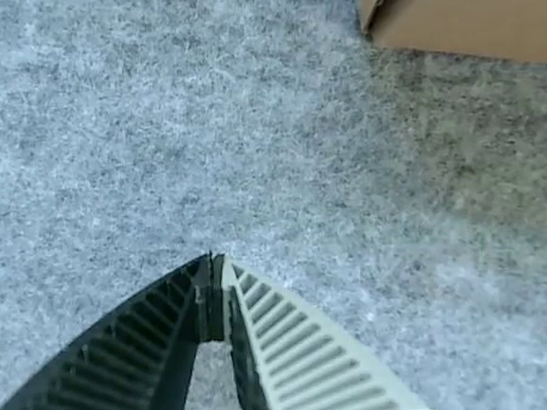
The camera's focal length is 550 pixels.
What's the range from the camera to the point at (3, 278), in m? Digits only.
0.131
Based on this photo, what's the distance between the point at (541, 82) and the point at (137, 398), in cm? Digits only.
11.2
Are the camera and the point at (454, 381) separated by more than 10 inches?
no
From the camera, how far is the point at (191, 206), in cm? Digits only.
13.1
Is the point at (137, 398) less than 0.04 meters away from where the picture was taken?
no
